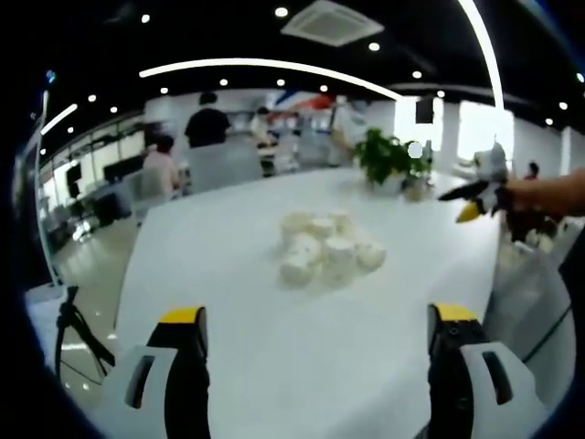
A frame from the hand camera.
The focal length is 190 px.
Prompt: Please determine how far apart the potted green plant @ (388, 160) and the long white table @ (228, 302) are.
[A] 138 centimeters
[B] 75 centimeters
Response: B

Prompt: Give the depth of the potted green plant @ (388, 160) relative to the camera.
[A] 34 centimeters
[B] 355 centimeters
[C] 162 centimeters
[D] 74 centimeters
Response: D

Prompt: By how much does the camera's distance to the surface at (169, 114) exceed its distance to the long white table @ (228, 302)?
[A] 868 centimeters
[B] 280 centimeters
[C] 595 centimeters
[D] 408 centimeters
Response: B

